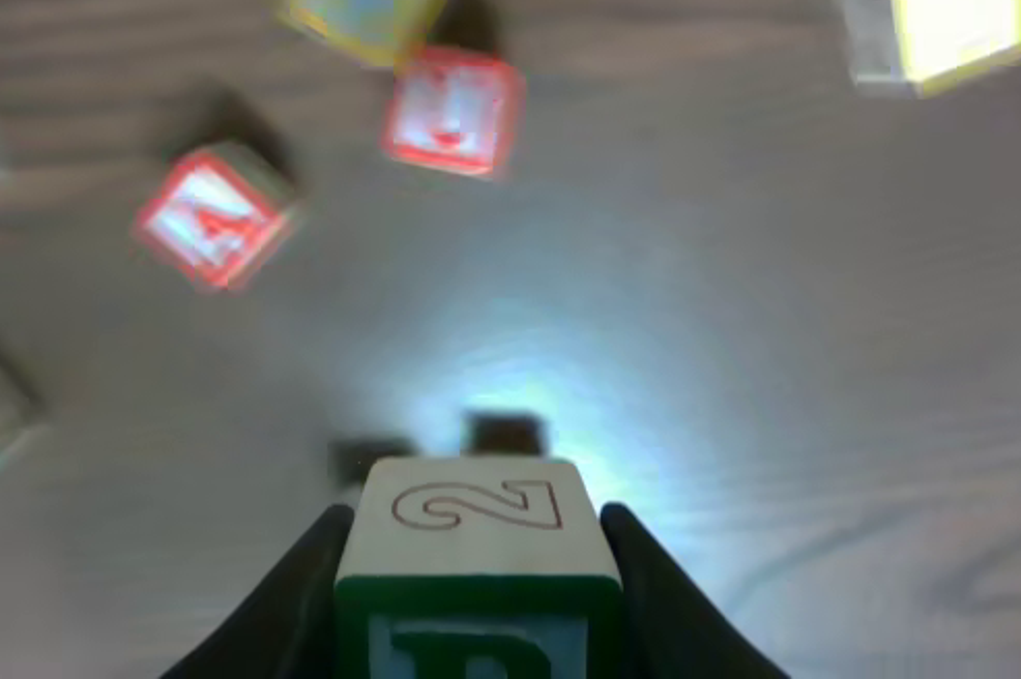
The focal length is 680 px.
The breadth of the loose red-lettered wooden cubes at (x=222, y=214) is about 4 cm.
